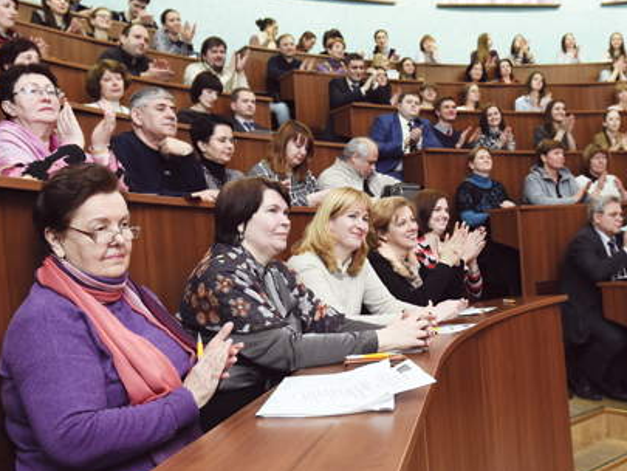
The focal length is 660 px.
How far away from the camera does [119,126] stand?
9.81 ft

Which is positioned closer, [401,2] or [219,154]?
[219,154]

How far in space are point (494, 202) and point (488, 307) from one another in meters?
1.50

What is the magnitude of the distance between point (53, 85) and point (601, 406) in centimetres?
241

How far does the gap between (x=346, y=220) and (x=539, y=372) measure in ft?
2.72

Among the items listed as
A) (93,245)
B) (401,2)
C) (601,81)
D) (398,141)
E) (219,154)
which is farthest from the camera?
(401,2)

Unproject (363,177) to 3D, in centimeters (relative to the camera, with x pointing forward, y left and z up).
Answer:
(328, -25, 29)

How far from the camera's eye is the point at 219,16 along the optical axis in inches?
285

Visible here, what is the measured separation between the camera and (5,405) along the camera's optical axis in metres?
1.06

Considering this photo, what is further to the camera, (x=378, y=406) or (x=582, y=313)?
(x=582, y=313)

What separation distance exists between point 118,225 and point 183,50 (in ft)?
14.8

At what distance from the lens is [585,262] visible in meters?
2.86

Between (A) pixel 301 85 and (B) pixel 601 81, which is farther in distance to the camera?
(B) pixel 601 81

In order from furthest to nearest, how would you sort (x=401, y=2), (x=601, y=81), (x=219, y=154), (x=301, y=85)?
(x=401, y=2)
(x=601, y=81)
(x=301, y=85)
(x=219, y=154)

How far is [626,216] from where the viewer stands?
134 inches

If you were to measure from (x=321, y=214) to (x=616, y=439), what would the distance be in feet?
5.56

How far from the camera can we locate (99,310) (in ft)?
3.58

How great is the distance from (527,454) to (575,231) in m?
1.63

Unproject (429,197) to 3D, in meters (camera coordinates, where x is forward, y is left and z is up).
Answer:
(2.79, -0.50, 0.16)

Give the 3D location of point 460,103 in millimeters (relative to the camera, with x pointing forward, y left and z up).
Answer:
(5109, -1166, 1049)

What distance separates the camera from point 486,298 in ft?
11.2

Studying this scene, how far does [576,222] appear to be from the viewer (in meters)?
3.20

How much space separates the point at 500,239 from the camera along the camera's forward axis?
10.6ft
